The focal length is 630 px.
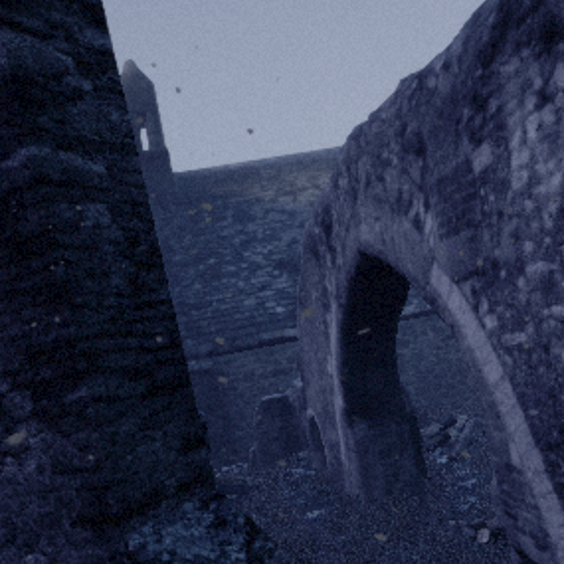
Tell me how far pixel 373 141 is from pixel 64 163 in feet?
13.4

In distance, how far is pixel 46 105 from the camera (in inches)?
93.8

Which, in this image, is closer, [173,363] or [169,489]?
[169,489]

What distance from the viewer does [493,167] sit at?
4075 millimetres

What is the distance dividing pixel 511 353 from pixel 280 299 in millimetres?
13042

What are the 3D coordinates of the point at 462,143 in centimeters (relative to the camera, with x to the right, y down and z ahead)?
(112, -86, 440)

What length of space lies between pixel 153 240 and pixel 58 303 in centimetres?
63

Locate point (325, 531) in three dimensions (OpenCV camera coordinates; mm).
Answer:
(551, 3373, 8309)

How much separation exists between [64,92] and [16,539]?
1.80 metres

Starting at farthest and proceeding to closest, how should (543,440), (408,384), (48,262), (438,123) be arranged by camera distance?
(408,384) → (438,123) → (543,440) → (48,262)

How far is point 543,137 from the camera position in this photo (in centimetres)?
357

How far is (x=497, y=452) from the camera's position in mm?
4475

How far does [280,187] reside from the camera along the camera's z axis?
21.7 m

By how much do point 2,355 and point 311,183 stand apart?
1998cm

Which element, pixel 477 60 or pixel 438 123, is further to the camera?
pixel 438 123

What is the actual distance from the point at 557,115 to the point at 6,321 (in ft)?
9.30

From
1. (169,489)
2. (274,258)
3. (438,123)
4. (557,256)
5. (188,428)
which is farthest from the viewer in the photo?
(274,258)

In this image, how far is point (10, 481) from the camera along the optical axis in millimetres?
2367

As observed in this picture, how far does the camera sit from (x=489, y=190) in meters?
4.17

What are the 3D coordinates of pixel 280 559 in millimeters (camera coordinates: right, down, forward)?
(-49, 3583, 7846)

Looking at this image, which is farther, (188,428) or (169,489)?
(188,428)

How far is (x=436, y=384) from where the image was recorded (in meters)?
16.8

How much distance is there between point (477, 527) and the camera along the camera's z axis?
282 inches
